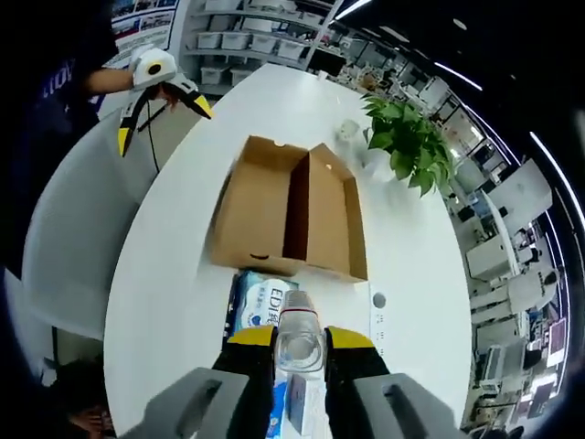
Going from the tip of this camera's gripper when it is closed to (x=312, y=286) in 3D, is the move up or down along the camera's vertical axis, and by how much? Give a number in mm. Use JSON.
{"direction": "down", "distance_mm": 48}

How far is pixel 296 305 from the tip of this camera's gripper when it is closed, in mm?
18

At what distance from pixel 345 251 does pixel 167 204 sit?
0.418 m

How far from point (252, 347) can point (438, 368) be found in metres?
0.673

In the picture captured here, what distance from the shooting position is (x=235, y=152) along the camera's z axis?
479 millimetres

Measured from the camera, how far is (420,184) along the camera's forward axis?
1.605 feet

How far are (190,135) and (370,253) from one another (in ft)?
2.048

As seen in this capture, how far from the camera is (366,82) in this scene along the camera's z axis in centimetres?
385.4

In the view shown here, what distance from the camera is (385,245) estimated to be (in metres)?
0.514

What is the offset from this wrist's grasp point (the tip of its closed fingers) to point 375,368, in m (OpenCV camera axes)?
(0.020, 0.000, -0.065)

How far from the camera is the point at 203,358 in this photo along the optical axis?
253 mm

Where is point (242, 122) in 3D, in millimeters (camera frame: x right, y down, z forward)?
(-199, -392, 554)

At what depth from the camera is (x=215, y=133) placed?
49.1 cm

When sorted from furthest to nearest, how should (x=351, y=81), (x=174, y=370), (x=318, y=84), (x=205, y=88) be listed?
(x=351, y=81) → (x=205, y=88) → (x=318, y=84) → (x=174, y=370)

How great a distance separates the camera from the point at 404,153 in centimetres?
47.4

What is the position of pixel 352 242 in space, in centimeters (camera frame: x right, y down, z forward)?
(12.2, 1.5, 44.6)

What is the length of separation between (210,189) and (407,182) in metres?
0.777

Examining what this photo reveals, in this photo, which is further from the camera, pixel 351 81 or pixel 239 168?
pixel 351 81

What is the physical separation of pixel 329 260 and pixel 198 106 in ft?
1.199

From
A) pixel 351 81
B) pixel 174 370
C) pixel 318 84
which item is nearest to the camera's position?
pixel 174 370

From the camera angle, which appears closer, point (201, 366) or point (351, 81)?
point (201, 366)

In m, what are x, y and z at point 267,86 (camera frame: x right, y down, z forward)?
(-0.174, -0.780, 0.766)

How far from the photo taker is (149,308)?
252mm

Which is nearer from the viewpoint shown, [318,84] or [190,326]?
[190,326]

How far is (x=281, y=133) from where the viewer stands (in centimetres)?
58.5

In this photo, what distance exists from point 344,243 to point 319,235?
0.359ft

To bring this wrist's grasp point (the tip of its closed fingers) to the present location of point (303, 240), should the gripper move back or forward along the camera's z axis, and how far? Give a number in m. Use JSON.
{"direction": "forward", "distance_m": 0.214}
